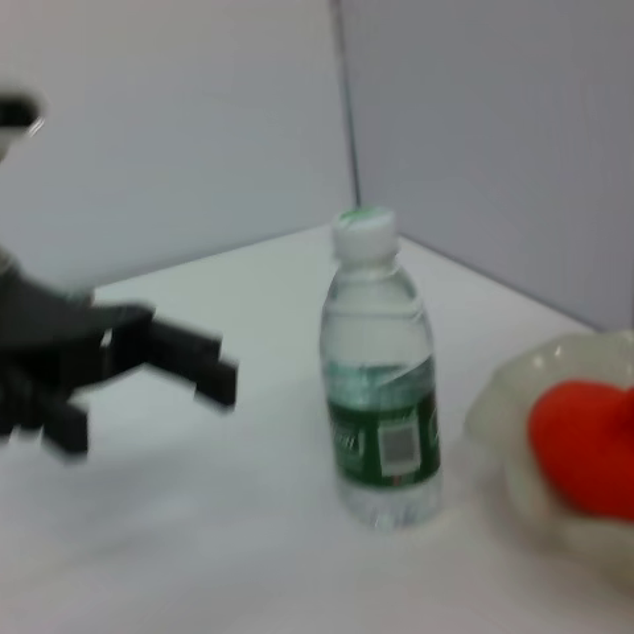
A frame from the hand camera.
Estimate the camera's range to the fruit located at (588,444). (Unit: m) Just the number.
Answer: 0.412
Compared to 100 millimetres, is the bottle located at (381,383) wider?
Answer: No
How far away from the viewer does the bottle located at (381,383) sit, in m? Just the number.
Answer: 0.408
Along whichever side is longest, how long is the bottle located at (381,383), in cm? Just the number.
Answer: 17.8
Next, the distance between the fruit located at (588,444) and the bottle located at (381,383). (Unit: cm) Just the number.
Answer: 11.0
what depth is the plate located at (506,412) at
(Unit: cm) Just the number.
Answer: 45.6
